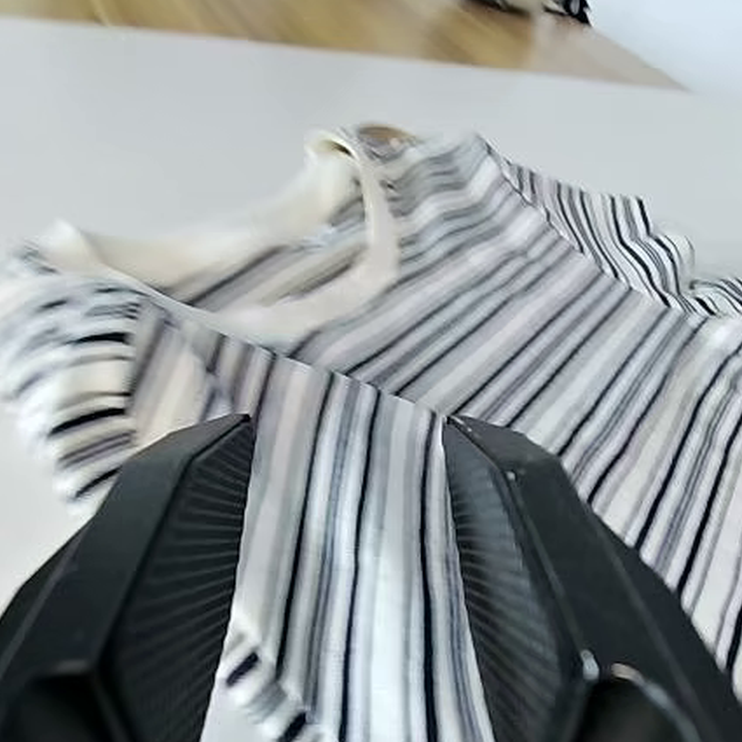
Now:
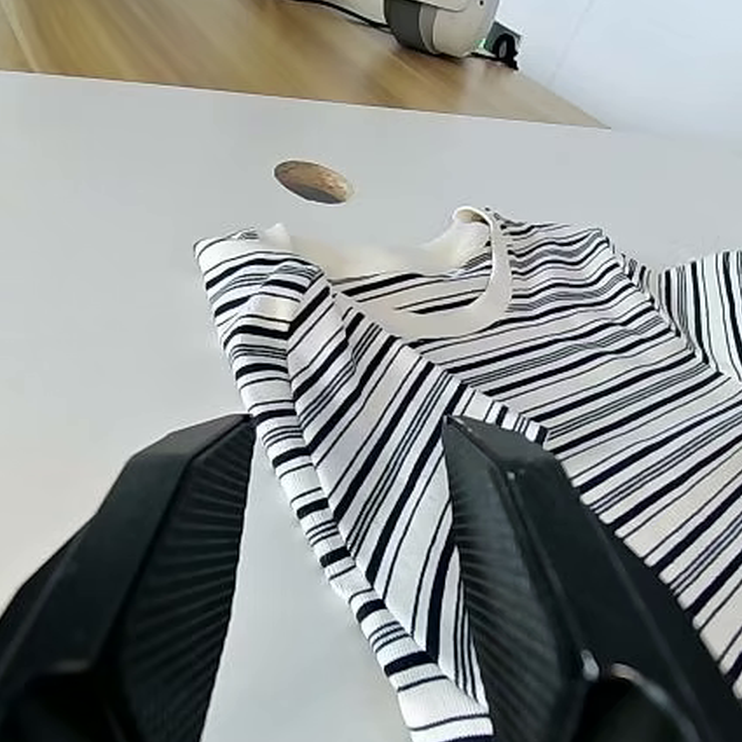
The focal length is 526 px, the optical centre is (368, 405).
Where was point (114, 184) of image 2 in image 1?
[189, 140]
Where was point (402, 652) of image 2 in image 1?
hidden
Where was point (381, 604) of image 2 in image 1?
hidden
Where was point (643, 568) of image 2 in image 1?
on the gripper
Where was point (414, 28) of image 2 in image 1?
out of view
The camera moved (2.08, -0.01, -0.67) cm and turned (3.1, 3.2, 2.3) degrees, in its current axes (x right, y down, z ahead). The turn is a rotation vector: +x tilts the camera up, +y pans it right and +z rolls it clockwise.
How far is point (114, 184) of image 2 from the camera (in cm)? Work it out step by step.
Same point in image 1: (189, 140)
Lens distortion: small
With the camera's turn undone = (189, 140) rotated by (-3.1, -3.2, -2.3) degrees = (151, 177)
Shift in x = 151 − 114 = 37 px
Pixels from centre = 151 − 368 = -217 px
Depth = (focal length × move right − pixels from centre × move ahead) / shift = (526 × 2.08 − (-217) × (-0.67)) / 37 = (1094.08 − 145.39) / 37 = 948.69 / 37 = 25.6 cm
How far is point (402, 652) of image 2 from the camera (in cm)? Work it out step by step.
Same point in image 1: hidden, so can't triangulate
Depth by eye ≈ 14.8 cm
